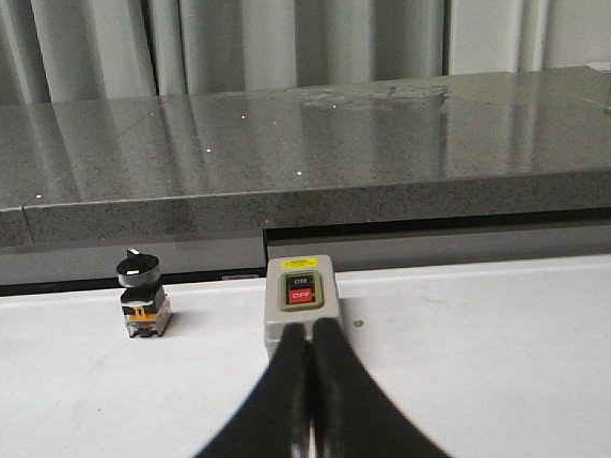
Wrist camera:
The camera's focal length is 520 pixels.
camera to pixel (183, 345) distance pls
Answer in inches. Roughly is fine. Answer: ~18 inches
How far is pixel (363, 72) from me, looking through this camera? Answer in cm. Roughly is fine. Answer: ~111 centimetres
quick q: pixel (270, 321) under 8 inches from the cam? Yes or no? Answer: No
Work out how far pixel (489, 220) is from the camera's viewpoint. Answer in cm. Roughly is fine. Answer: ~53 centimetres
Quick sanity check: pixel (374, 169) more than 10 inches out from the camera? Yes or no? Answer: Yes
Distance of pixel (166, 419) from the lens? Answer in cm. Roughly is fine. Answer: ~37 centimetres
